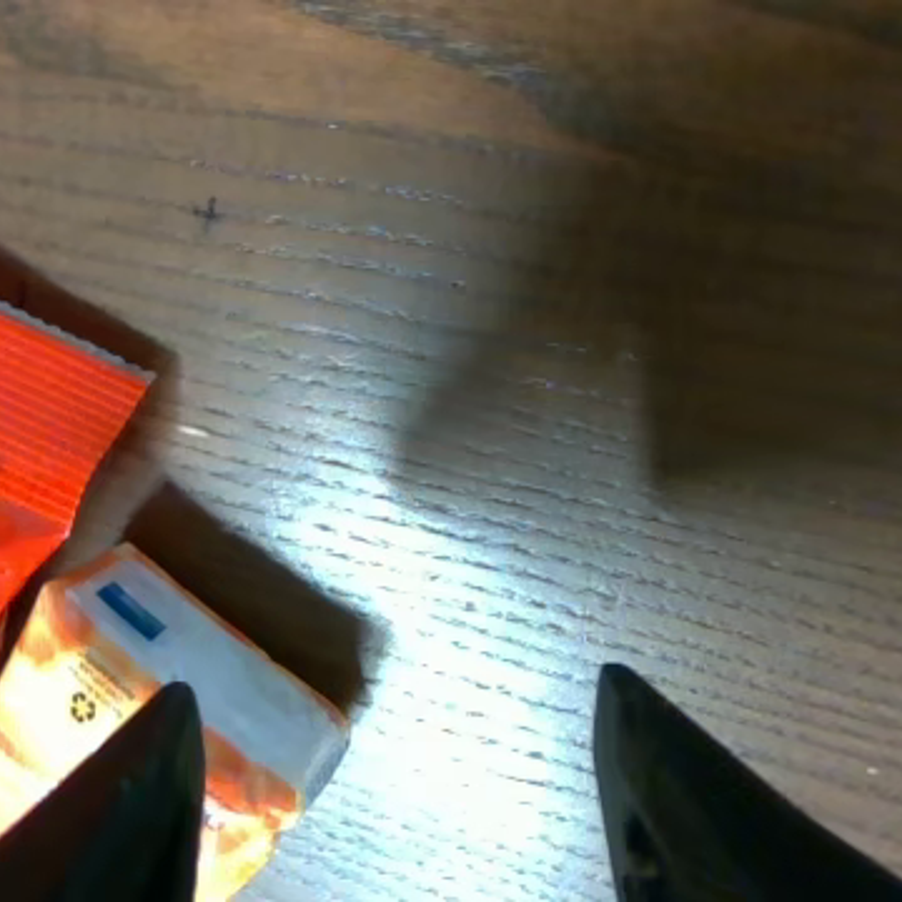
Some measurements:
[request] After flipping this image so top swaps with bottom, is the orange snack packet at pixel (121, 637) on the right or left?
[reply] left
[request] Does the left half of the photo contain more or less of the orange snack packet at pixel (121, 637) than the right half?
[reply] more
